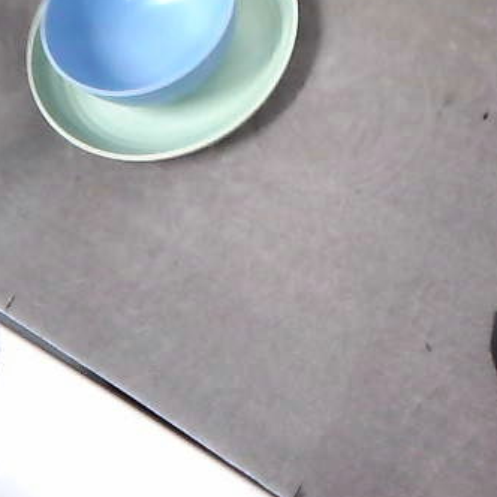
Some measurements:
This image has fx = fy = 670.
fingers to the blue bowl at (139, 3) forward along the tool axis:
41 centimetres.
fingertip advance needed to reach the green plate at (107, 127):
36 centimetres.
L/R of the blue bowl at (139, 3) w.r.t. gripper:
Left.
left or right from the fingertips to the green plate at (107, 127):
Left.
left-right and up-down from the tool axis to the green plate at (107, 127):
10 centimetres to the left, 8 centimetres down.
